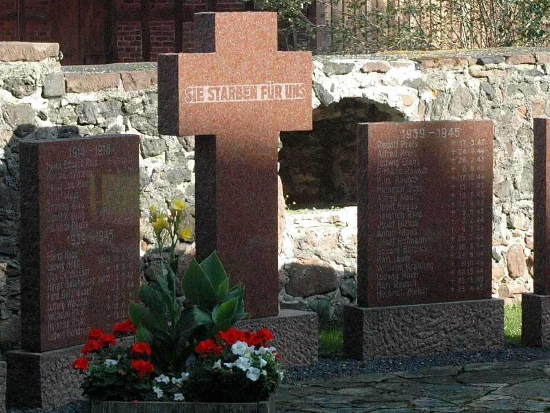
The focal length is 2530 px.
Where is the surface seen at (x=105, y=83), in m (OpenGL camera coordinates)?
(-1.05, 0.76, -15.55)

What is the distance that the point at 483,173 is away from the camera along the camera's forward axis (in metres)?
15.3

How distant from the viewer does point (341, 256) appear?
57.0 ft

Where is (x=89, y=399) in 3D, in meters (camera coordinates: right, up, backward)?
(-0.79, -0.82, -10.73)

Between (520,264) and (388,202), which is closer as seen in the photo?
(388,202)

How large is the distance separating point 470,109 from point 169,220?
4869 mm

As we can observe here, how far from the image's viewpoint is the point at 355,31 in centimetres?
2505

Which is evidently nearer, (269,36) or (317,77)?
(269,36)

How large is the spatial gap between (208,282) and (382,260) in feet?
12.5

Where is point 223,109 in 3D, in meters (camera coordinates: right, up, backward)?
(-0.28, 0.54, -13.96)

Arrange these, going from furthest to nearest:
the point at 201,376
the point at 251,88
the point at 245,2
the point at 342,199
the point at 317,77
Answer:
the point at 245,2 > the point at 342,199 > the point at 317,77 > the point at 251,88 > the point at 201,376

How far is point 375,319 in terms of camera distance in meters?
14.8

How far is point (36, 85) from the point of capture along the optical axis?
1514 centimetres

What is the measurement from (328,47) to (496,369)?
11363 millimetres

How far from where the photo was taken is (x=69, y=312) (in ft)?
42.4

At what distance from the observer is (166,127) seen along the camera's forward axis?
1379 centimetres

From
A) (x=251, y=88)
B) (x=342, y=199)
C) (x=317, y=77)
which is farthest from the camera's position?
(x=342, y=199)

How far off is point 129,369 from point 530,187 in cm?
816

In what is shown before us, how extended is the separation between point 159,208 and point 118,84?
920 mm

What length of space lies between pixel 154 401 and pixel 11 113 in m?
4.63

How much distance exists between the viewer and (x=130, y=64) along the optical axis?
1610cm

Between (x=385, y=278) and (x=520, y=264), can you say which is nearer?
(x=385, y=278)

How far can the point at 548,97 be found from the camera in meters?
18.5
